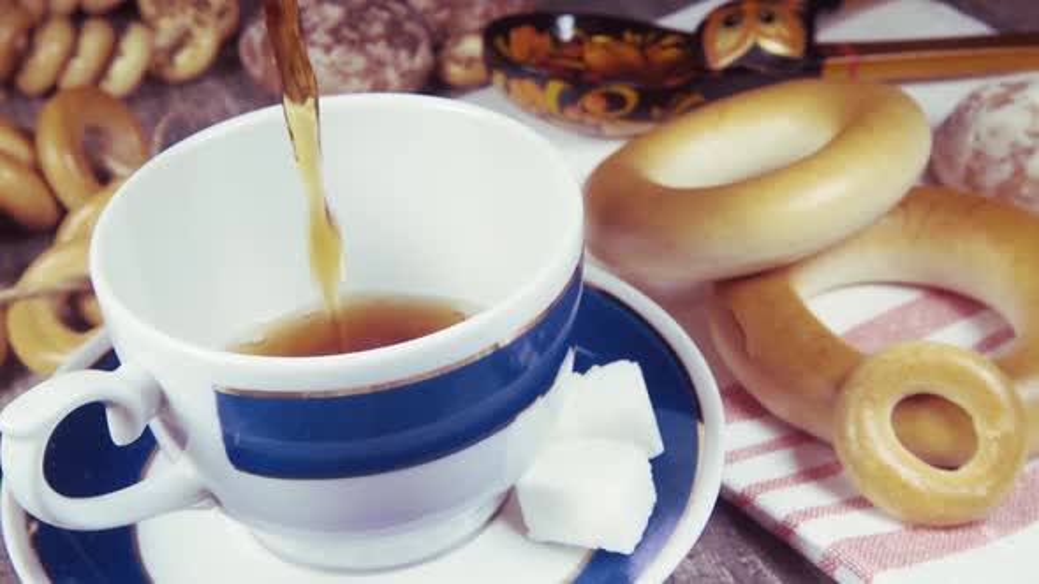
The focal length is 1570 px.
Along the camera's viewing axis, the sugar cube at <589, 495> is 0.258 meters out.
The segment joining the sugar cube at <589, 495> and the spot at pixel <383, 308> has a length of 0.070 meters.
The depth of the spot at pixel <383, 308> is 0.308 meters.
The straight-line distance between the spot at pixel <465, 445> and the spot at pixel <784, 278> is 0.113 meters.
